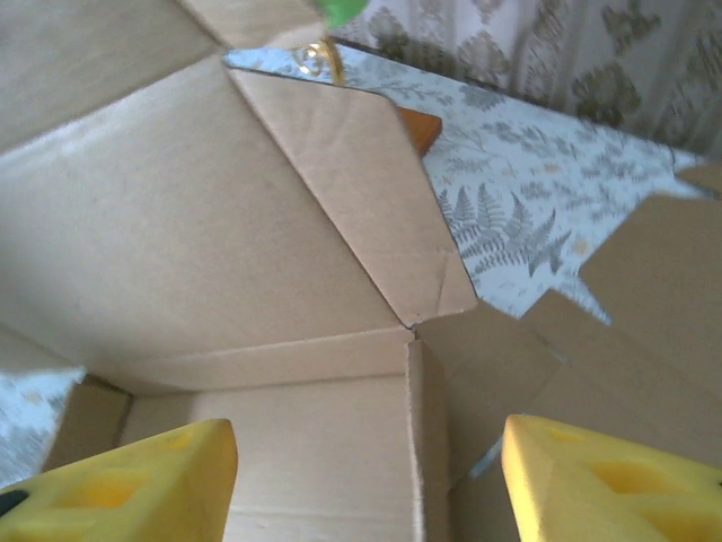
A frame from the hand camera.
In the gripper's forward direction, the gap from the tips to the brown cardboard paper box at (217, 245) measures 118 mm.
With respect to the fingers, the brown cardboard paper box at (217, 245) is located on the left.
